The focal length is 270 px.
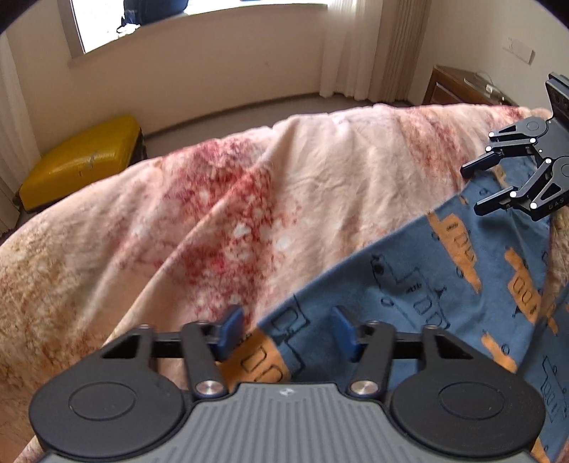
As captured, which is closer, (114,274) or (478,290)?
(114,274)

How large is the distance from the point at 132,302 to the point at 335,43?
153.8 centimetres

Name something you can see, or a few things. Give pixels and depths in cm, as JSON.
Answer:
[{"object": "yellow suitcase", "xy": [82, 164], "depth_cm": 77.3}, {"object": "pants", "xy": [420, 281], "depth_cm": 18.7}, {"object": "wooden nightstand", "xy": [459, 87], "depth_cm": 76.8}]

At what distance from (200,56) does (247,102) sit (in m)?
0.407

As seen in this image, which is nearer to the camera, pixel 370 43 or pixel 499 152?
pixel 499 152

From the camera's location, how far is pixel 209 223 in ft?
0.599

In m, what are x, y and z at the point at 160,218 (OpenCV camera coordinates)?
(-0.097, -0.021, 0.185)

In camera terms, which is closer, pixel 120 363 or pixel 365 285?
pixel 120 363

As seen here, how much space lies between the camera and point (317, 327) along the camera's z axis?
159 mm

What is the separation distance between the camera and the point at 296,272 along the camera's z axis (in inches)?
7.08

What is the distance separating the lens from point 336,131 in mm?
259

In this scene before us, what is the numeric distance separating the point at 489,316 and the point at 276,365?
0.612 feet

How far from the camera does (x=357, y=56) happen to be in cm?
115.6

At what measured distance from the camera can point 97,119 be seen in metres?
0.973

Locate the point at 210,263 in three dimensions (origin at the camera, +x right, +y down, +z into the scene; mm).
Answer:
(-53, 12, 176)

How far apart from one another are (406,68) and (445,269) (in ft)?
5.439

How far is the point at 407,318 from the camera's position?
0.169 m

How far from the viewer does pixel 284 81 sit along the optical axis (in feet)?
4.259
